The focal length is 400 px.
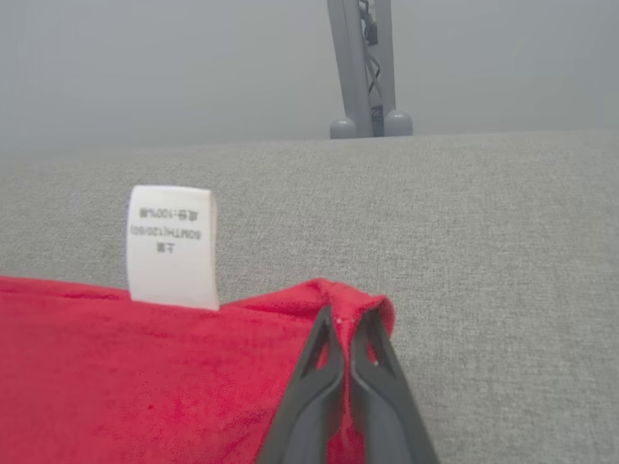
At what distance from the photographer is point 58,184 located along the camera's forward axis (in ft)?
1.088

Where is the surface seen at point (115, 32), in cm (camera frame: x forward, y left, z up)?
(56.4, 24.8, 25.5)

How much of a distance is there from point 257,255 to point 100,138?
579 mm

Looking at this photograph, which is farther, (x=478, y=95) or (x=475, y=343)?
(x=478, y=95)

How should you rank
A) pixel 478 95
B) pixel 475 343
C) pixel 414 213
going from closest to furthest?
1. pixel 475 343
2. pixel 414 213
3. pixel 478 95

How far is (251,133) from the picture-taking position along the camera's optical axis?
0.616 meters

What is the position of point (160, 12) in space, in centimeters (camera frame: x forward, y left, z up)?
(53.7, 18.1, 26.7)

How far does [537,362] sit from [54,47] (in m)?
0.695

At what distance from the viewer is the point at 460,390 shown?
132 mm

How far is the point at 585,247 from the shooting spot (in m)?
0.173

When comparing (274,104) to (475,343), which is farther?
(274,104)

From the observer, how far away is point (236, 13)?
1.705ft

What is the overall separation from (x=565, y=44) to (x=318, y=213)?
1.381 feet

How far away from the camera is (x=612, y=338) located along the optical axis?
13.7 centimetres

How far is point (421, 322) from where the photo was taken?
0.158m

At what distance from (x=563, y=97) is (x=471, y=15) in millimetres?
154

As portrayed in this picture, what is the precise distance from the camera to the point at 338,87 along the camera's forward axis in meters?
0.551

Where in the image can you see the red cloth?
[24, 394]
